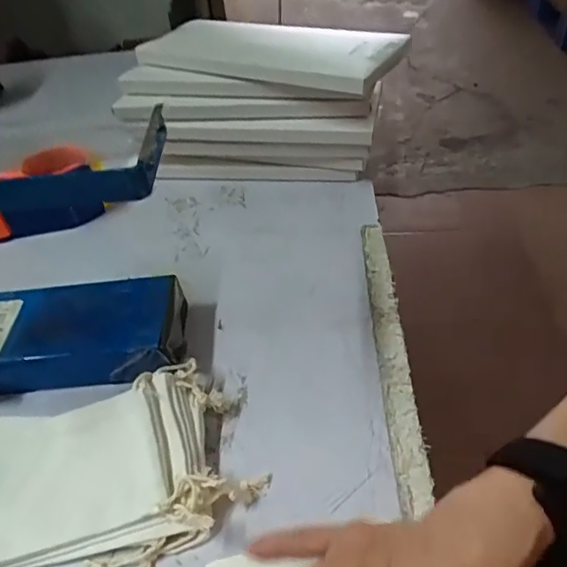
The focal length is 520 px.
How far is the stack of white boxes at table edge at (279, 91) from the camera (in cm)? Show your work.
Edge pixels: (111, 107), (377, 111)
Physical size ≈ 31.4 cm
Apparent size = sqrt((377 - 111)^2 + (111 - 107)^2) = 266 px
Depth = focal length * physical size / apparent size = 520 * 31.4 / 266 = 61.4 cm
